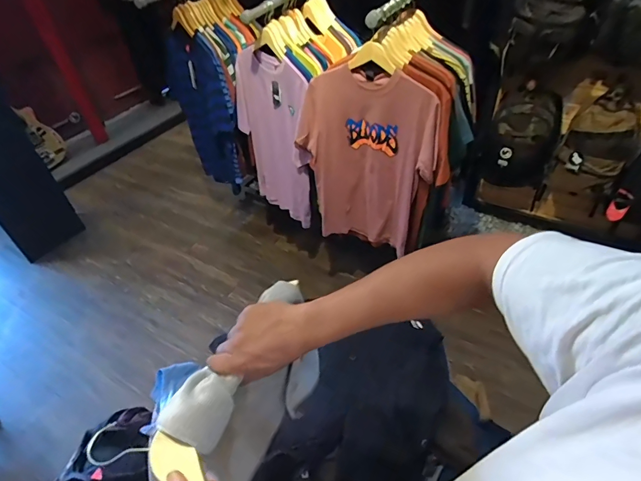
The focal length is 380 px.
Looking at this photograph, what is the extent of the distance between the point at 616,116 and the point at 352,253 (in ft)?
3.951

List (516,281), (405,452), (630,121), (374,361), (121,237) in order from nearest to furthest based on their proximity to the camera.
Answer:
1. (516,281)
2. (405,452)
3. (374,361)
4. (630,121)
5. (121,237)

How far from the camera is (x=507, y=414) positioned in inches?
57.60

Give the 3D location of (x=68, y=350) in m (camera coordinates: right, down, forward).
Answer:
(-1.166, 0.508, 1.774)

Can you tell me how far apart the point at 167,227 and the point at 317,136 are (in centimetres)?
148.0

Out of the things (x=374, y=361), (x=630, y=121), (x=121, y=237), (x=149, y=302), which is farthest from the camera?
(x=121, y=237)

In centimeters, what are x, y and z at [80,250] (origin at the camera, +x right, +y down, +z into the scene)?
(-147.9, 6.3, 235.7)

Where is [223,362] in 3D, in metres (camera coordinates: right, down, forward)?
(-0.116, 0.147, 0.461)

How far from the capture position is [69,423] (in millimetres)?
1553

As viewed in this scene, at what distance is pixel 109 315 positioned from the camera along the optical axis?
1926 mm

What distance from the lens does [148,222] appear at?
255.3 cm

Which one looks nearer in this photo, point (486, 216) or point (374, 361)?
point (374, 361)

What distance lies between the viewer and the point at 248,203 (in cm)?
259.4

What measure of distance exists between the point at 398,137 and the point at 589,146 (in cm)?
85.6

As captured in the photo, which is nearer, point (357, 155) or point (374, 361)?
point (374, 361)

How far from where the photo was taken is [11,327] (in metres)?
1.928

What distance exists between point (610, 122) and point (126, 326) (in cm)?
224.1

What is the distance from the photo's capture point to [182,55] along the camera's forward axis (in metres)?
1.748

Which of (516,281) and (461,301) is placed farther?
(461,301)

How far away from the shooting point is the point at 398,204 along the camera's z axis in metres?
1.452

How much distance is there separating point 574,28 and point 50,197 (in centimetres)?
262.3

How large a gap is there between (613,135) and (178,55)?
72.85 inches

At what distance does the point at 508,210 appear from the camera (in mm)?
2119
